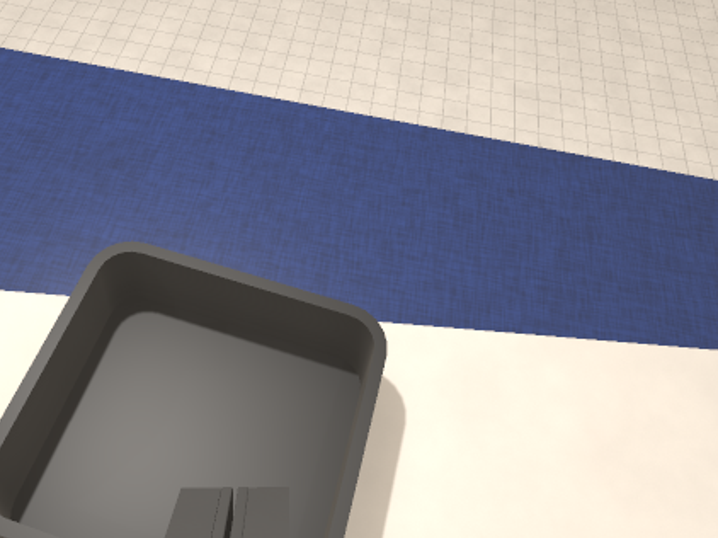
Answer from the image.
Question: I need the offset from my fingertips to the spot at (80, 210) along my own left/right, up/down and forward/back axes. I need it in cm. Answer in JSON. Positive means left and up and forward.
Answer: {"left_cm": 14.2, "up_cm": 3.4, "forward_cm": 40.1}

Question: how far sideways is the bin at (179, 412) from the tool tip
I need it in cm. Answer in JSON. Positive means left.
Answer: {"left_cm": 5.6}

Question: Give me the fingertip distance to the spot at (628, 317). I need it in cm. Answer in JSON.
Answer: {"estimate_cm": 44.9}

